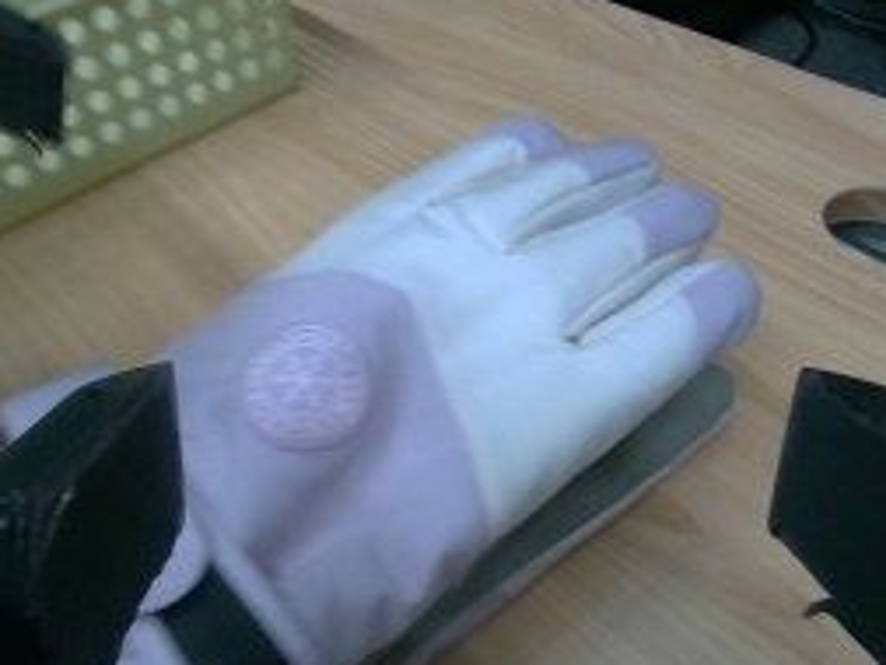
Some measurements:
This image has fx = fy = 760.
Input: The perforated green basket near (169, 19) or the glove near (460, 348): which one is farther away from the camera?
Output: The perforated green basket sits farther back.
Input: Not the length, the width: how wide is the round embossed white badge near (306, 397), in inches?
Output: About 1.1in, judging by the image.
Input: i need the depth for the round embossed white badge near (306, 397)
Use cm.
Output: The camera is 16.4cm from the round embossed white badge near (306, 397).
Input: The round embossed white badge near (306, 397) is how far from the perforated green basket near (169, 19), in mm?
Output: I'd say 239mm.
